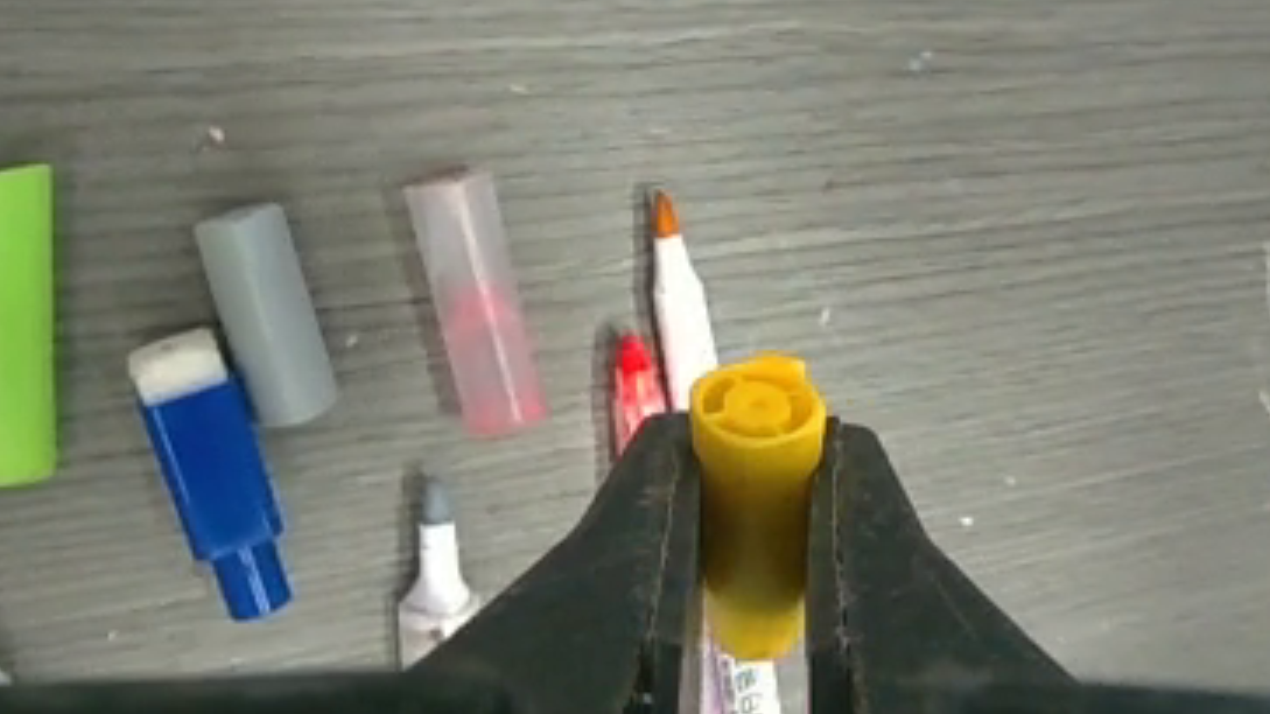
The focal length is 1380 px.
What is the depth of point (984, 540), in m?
0.261
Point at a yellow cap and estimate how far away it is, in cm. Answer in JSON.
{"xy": [757, 414], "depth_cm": 12.4}
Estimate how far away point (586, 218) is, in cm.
21.9
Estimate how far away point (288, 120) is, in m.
0.197
